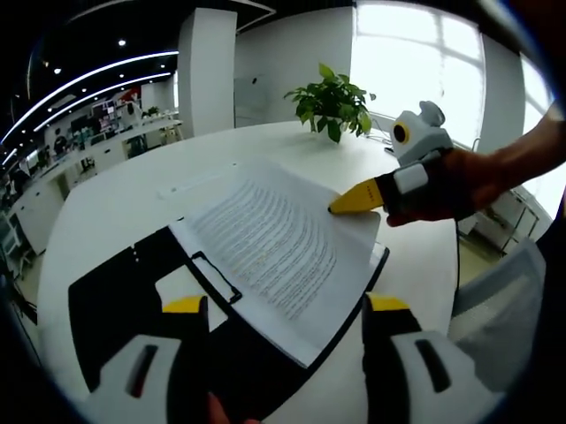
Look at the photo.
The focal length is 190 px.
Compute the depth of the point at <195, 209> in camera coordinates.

33.0 cm

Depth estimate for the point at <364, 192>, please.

15.3 cm

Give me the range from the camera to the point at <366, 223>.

17.5 cm

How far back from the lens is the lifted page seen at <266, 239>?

26.6 cm

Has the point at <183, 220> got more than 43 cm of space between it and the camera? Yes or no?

No

